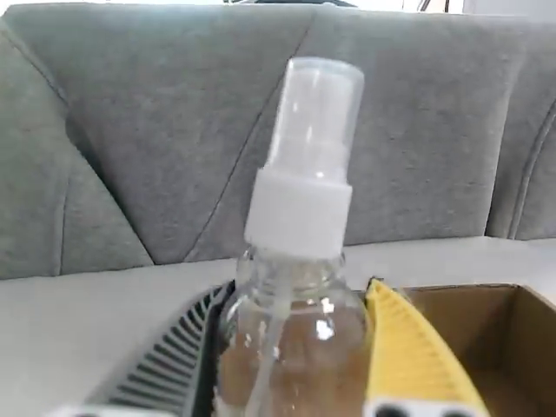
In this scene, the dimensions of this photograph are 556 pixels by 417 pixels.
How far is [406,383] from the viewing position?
0.083 metres

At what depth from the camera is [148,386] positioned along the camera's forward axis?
0.083 m

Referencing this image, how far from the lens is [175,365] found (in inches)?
3.50

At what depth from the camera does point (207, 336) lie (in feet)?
0.323
